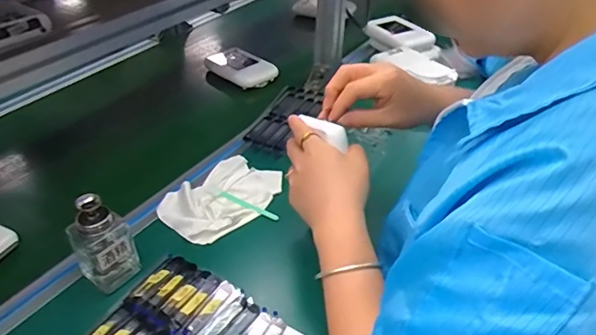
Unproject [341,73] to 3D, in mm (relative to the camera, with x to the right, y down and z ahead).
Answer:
(46, -101, 515)

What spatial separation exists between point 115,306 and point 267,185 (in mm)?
263

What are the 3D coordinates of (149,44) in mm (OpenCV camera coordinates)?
(-337, -279, 1055)

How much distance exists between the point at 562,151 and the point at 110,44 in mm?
562

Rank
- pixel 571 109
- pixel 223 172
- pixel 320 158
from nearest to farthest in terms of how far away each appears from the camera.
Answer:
pixel 571 109
pixel 320 158
pixel 223 172

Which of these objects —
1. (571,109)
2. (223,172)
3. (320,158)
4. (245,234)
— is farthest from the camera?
(223,172)

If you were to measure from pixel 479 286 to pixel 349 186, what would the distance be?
0.204 metres

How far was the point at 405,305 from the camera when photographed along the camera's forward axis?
0.323m

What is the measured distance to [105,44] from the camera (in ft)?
2.017

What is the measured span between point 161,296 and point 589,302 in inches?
15.91

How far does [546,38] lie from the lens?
346 mm

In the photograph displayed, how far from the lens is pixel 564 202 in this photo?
245 millimetres

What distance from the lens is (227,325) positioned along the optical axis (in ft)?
1.591

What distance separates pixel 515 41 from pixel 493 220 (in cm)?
16.4

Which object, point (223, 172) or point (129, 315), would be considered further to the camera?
point (223, 172)

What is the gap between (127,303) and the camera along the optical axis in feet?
1.642

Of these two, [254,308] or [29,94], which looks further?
[29,94]

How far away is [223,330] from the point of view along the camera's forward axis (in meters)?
0.482

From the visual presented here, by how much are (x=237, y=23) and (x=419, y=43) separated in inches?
22.92

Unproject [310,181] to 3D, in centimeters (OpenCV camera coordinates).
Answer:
(1.2, 1.4, 48.3)

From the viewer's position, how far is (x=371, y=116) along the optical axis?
51.9 centimetres

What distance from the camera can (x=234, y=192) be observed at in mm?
664

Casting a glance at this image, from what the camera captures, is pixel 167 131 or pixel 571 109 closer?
pixel 571 109
